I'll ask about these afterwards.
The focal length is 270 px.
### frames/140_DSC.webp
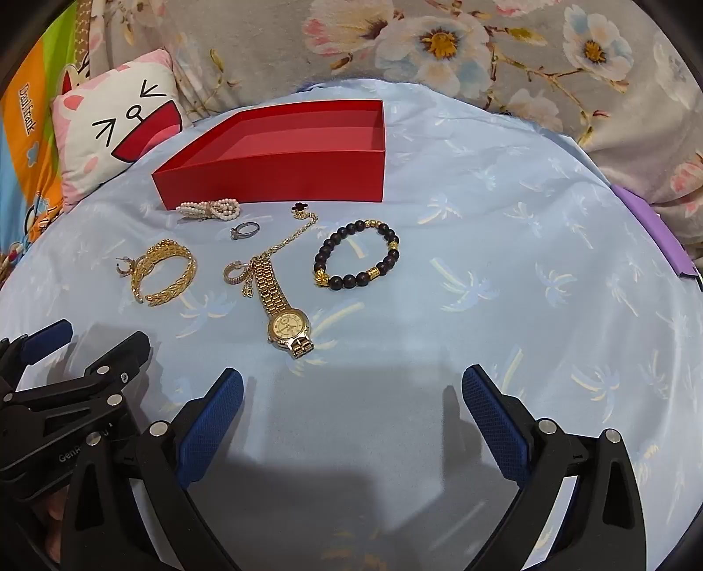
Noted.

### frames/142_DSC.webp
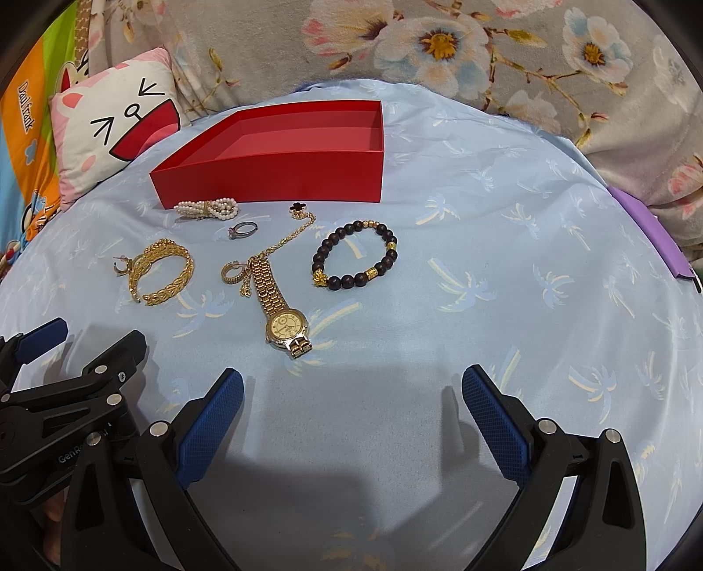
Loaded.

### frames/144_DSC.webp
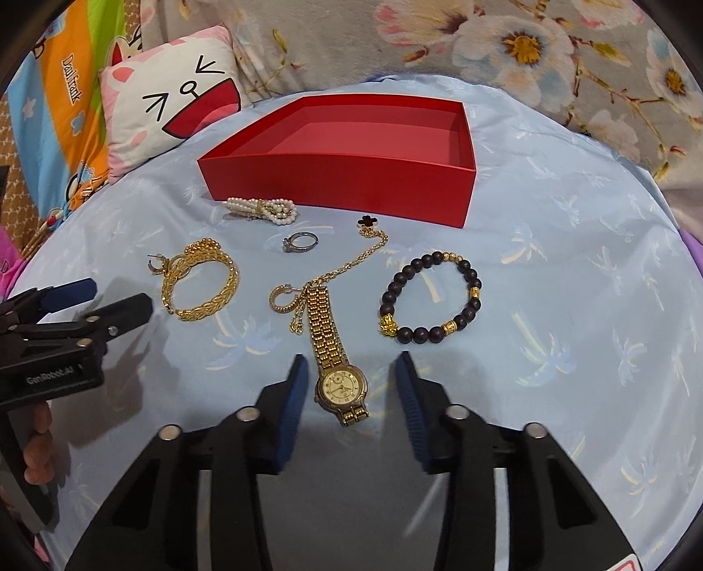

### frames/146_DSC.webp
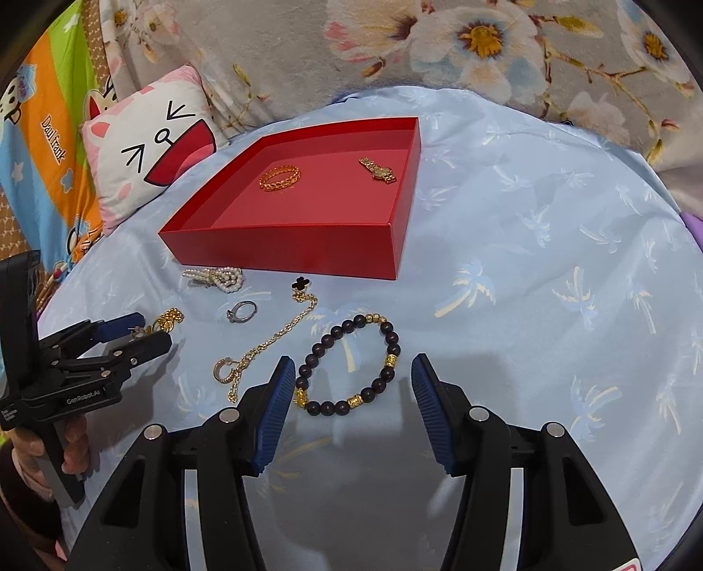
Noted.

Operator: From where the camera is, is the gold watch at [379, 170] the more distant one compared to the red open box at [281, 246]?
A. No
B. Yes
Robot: B
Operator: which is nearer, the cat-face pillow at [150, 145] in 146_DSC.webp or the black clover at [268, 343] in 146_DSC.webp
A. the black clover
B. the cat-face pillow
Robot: A
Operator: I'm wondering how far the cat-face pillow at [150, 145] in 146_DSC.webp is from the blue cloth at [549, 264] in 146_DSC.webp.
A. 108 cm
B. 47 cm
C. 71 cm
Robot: C
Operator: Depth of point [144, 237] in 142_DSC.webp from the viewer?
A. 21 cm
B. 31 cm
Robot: A
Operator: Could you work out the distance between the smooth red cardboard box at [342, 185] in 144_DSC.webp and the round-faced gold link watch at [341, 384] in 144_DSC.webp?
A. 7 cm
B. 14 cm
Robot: B
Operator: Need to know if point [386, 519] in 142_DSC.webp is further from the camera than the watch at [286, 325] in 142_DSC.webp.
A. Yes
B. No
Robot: B
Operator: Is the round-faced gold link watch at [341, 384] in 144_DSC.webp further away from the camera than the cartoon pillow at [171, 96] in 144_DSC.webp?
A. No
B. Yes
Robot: A
